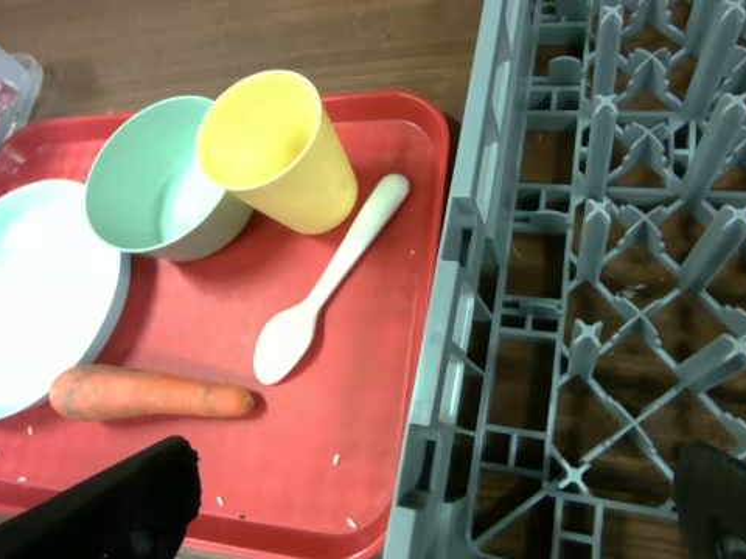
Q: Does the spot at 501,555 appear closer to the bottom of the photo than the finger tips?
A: Yes.
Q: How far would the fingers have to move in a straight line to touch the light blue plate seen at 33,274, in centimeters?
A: Approx. 43.1 centimeters.
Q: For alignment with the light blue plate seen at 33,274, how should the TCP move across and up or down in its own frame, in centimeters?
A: Left: 31.5 centimeters, down: 8.7 centimeters.
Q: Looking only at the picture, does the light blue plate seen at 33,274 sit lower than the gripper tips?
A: No.
